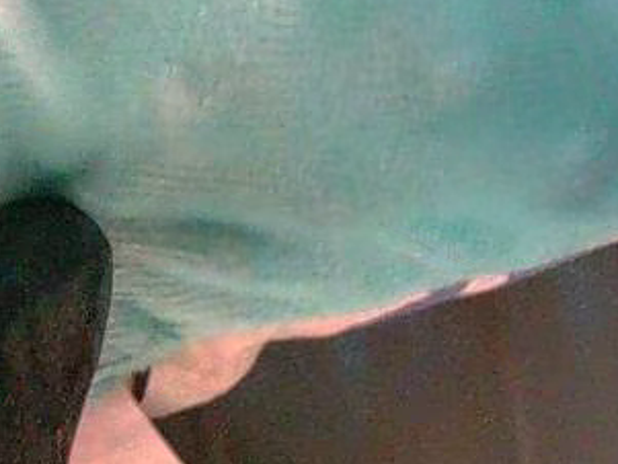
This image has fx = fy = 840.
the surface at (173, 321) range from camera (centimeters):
11.7
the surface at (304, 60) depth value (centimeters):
9.3
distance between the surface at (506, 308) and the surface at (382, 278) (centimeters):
2.7
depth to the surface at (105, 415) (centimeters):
12.6
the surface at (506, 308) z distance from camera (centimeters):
14.0
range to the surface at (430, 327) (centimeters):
14.0
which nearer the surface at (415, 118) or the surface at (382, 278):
surface at (415, 118)
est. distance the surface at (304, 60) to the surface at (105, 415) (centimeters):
6.4
